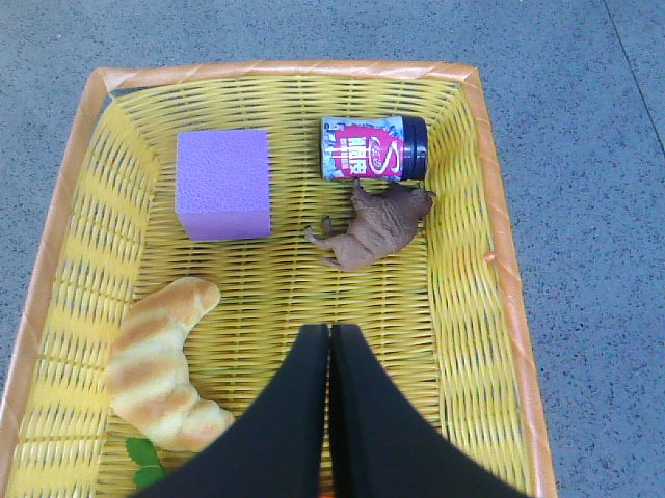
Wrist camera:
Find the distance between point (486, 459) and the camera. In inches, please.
Around 11.8 inches.
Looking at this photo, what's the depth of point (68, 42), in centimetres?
Around 47.2 centimetres.
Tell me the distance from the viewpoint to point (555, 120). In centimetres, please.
Around 44.2 centimetres.
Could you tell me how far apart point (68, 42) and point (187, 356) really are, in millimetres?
Around 320 millimetres.
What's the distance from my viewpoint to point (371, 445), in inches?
Around 2.7 inches.
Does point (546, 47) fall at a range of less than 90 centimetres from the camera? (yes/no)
Yes.
